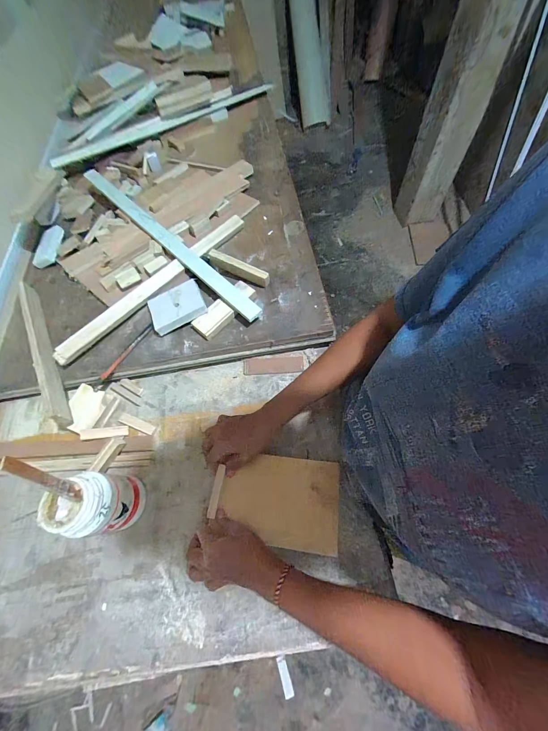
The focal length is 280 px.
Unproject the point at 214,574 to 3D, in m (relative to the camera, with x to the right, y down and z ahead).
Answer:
(-0.075, 0.261, 0.347)

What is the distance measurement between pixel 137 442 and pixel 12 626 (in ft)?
0.960

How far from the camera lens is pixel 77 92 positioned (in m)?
0.941

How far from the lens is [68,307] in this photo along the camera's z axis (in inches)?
23.36

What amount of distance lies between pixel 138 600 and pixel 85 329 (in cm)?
45.2

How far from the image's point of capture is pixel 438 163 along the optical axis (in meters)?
1.555

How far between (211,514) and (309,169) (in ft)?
9.051

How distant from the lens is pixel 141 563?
0.425 meters

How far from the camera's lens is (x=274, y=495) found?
1.356ft

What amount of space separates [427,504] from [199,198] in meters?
0.739

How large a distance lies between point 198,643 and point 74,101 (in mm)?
1525

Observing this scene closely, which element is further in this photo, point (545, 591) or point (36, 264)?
point (36, 264)

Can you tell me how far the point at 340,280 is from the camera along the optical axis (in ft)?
5.608

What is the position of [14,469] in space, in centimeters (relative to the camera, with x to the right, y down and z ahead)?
(-26.2, 10.5, 28.1)

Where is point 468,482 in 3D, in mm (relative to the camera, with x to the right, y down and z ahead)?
(141, 85, 202)

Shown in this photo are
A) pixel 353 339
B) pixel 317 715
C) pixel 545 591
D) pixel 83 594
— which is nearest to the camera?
pixel 545 591

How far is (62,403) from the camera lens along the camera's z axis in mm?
469

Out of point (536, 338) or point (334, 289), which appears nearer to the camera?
point (536, 338)

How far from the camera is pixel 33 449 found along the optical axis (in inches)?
19.77

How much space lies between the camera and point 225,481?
0.422m

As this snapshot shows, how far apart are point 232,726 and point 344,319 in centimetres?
173.7

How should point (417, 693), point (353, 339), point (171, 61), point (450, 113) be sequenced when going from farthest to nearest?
point (450, 113) > point (171, 61) > point (353, 339) > point (417, 693)
